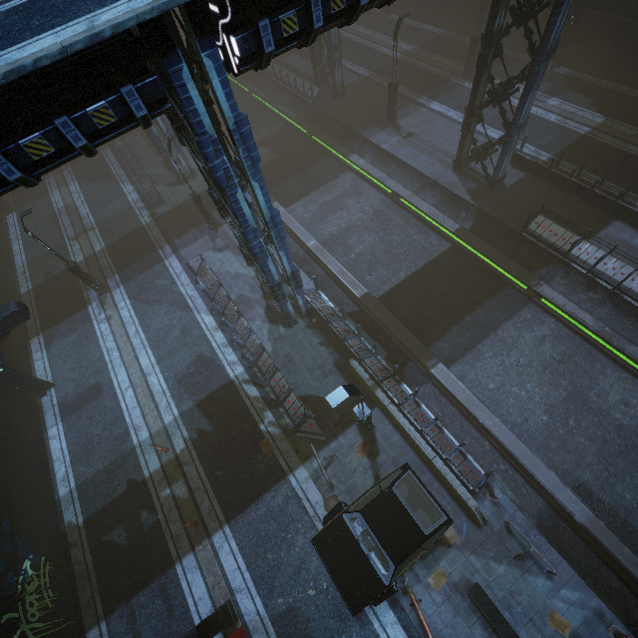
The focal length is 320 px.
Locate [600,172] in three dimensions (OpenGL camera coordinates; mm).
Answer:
(15615, 8098, -17688)

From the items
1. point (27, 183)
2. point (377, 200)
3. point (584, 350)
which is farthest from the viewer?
point (377, 200)

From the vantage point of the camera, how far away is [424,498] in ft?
32.8

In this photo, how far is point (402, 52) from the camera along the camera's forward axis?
27.6 metres

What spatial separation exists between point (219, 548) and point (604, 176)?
2445 centimetres

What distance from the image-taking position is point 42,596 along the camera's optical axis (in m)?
10.8

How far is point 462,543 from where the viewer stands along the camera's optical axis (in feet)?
35.4

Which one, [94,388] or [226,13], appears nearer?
[226,13]

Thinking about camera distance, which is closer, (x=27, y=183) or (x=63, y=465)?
(x=27, y=183)

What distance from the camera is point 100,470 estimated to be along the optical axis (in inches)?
548

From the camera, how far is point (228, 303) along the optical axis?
16.4 m

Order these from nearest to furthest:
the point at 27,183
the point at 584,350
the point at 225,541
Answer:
the point at 27,183 < the point at 225,541 < the point at 584,350

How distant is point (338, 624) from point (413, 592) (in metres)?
2.61

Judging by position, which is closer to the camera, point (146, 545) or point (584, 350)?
point (146, 545)

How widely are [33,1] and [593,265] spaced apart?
66.6 feet

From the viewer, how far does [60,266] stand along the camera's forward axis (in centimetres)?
2088

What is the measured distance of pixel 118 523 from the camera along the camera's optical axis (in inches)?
502

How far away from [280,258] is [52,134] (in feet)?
23.5

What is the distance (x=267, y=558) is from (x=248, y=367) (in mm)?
7491

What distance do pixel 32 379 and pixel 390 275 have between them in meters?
18.7

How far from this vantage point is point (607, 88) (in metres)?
21.1

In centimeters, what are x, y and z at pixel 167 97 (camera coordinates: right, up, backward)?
(-361, 530, -762)

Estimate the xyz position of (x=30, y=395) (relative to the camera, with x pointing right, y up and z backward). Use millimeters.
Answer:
(-14390, -3803, -15906)
